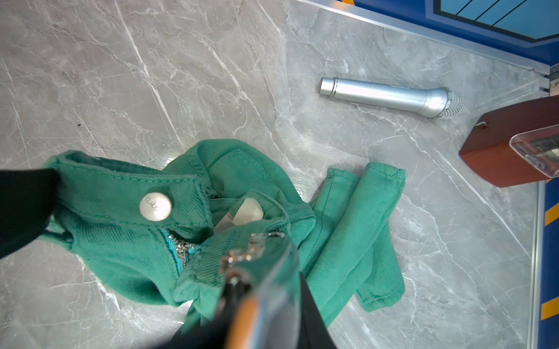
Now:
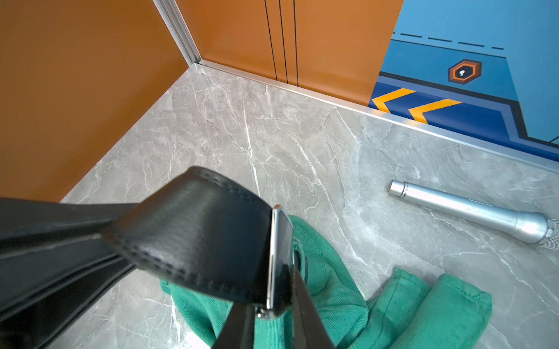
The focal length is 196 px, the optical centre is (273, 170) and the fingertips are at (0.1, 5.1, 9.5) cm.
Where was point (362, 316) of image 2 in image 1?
[310, 227]
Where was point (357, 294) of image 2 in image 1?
[304, 207]
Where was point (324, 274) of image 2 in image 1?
[273, 196]
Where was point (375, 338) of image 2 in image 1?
[317, 236]
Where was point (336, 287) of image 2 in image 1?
[285, 207]
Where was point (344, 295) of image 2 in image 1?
[293, 212]
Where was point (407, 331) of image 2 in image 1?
[343, 221]
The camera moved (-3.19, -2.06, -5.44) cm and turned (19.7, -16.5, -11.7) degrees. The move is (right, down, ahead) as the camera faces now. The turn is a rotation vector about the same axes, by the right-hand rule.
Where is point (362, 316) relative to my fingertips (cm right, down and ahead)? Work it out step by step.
Match in image 1: (310, 227)
Lens distortion: small, but non-square pixels can throw off triangulation
Depth by eye ≈ 26.3 cm
Right of the camera ≈ 12.0 cm
Down from the camera ≈ 18.4 cm
Offset = (right, down, depth) - fingertips = (12.0, 18.4, 26.3) - (0.1, 5.1, 9.5) = (11.9, 13.3, 16.8) cm
Between the fingers? no
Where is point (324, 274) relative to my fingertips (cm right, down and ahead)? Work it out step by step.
Match in image 1: (273, 196)
Lens distortion: small
With the camera's turn undone = (273, 196) rotated by (-19.7, 16.5, 11.7) degrees = (321, 279)
Disparity in y = 279 - 274 = 5 px, too small to triangulate
Depth by eye ≈ 31.2 cm
Right of the camera ≈ 8.1 cm
Down from the camera ≈ 15.5 cm
Offset = (right, down, depth) - fingertips = (8.1, 15.5, 31.2) - (0.1, 5.1, 9.5) = (8.0, 10.4, 21.7) cm
Between the fingers? no
